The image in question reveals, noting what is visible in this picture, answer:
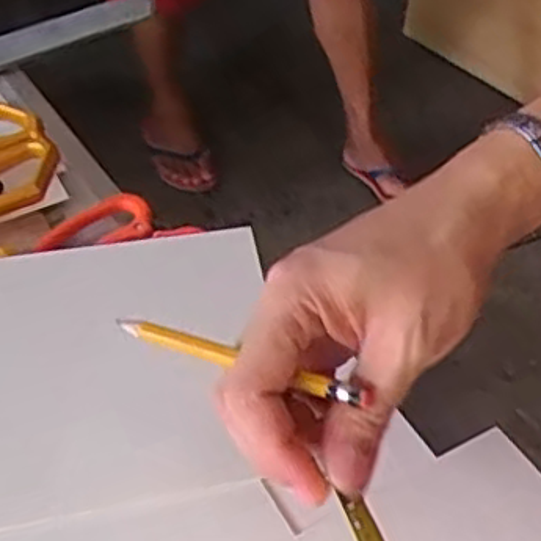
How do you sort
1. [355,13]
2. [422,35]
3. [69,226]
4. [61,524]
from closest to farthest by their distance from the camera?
[61,524]
[69,226]
[355,13]
[422,35]

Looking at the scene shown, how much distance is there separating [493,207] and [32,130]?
0.297m

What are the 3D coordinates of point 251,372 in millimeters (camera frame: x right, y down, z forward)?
(-6, 35, 311)

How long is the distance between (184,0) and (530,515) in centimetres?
136.8

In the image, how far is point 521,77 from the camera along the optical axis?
2012 millimetres

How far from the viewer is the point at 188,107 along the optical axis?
183.1cm

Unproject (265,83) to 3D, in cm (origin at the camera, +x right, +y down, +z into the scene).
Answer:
(-1.1, -42.2, 196.2)

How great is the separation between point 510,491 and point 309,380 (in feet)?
0.369

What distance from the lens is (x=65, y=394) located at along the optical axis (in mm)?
449

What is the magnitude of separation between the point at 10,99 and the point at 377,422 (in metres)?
0.401

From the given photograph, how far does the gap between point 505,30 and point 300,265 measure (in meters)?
1.851

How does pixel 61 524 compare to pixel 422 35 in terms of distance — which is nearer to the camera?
pixel 61 524

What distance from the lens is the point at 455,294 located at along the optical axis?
0.319 m

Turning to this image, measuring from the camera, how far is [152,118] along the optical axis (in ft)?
5.870

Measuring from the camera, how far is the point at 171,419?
45.1cm

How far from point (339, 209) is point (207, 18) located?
1.558 ft

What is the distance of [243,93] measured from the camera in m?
1.934

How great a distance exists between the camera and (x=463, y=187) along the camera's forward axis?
0.334 metres

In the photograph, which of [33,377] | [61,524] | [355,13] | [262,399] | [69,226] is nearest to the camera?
[262,399]

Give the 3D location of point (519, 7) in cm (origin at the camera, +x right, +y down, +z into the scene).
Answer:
(58.4, -61.7, 199.1)

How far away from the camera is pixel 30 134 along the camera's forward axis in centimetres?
51.2

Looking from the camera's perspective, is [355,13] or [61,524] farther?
[355,13]

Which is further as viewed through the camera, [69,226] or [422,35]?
[422,35]
